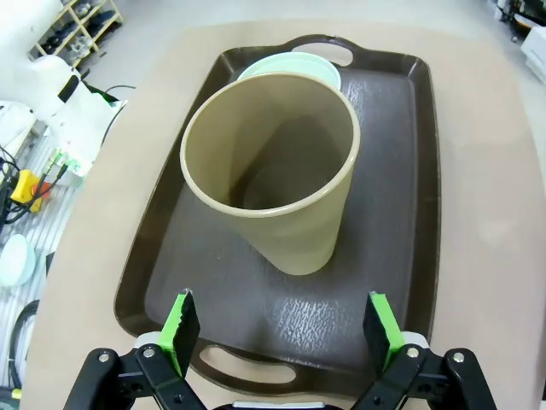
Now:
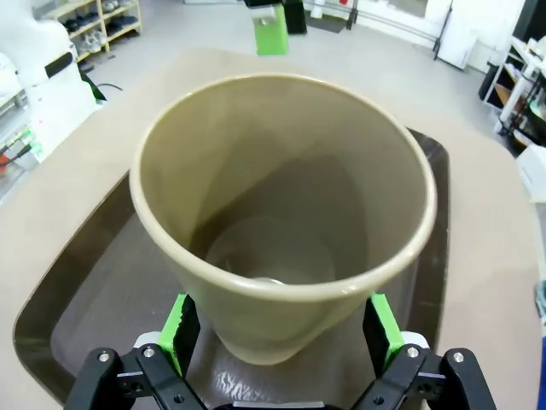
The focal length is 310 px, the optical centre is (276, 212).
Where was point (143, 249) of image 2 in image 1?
[197, 215]
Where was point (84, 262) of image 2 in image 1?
[154, 240]
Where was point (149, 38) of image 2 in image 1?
[133, 23]
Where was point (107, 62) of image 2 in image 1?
[101, 60]
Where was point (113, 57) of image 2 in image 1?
[105, 54]
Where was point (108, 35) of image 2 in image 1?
[92, 36]
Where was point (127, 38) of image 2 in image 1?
[111, 31]
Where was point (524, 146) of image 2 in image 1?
[528, 28]
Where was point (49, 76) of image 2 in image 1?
[65, 101]
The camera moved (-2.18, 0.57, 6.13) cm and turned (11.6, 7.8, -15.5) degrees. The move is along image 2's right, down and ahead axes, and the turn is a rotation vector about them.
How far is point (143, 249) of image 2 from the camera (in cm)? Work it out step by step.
Same point in image 1: (197, 215)
Lens distortion: too large to triangulate
Depth by eye ≈ 24.1 cm
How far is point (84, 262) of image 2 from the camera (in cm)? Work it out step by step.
Same point in image 1: (154, 240)
Lens distortion: too large to triangulate
Depth by eye ≈ 22.0 cm
